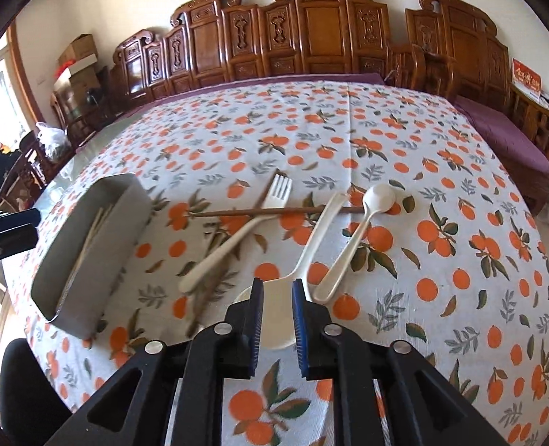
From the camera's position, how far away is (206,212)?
0.807ft

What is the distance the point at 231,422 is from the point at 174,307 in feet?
0.360

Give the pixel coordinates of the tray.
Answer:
[96,251]

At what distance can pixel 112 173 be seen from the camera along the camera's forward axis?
0.384m

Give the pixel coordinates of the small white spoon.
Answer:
(355, 240)

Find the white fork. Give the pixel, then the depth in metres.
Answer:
[239,233], 0.208 metres

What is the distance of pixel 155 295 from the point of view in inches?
7.28

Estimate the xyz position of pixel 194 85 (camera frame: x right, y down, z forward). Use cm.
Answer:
(-52.2, -90.7, 121.1)

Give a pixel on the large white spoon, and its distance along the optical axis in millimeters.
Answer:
[279,324], 144 millimeters

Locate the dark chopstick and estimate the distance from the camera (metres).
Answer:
(242, 213), 0.231 metres

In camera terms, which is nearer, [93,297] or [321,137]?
[93,297]

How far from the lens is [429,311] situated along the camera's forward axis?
13.6cm

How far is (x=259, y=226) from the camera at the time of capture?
8.63 inches

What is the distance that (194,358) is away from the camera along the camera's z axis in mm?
58

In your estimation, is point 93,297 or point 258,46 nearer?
point 93,297

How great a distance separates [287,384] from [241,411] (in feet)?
0.128

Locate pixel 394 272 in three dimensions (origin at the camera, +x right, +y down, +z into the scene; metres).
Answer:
(0.100, 0.040, 0.164)

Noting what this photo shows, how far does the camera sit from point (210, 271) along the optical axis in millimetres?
192

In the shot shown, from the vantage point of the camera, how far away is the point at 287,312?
149 mm

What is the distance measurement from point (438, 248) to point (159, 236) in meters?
0.292

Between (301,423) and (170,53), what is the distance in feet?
5.874

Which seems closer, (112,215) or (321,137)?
(112,215)
